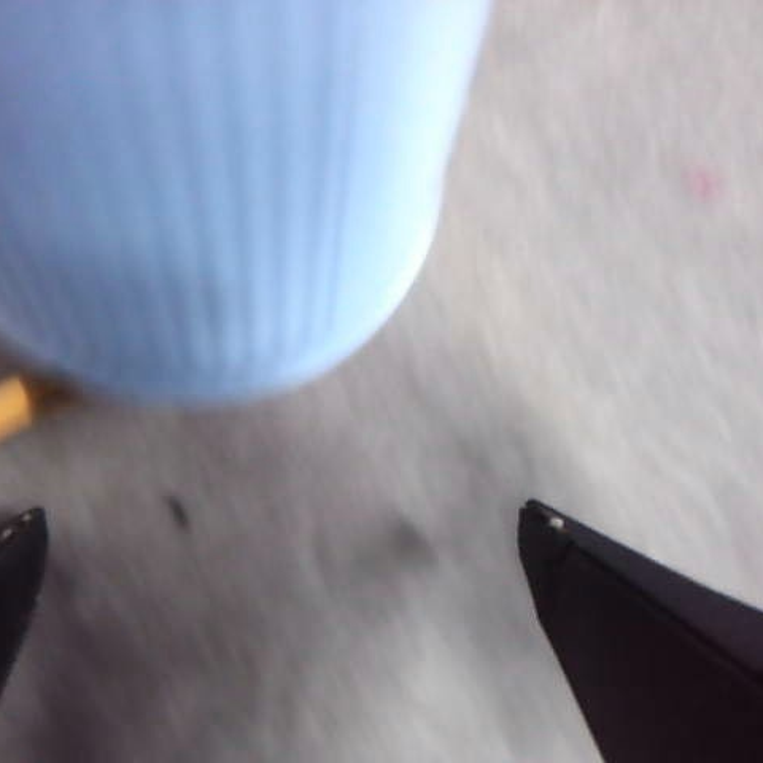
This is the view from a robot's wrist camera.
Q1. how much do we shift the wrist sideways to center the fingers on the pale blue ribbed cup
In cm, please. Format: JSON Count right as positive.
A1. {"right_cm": -1.1}

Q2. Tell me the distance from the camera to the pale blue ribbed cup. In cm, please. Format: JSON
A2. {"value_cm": 7.6}

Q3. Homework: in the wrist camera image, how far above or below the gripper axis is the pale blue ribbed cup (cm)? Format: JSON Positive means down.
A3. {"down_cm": -6.4}

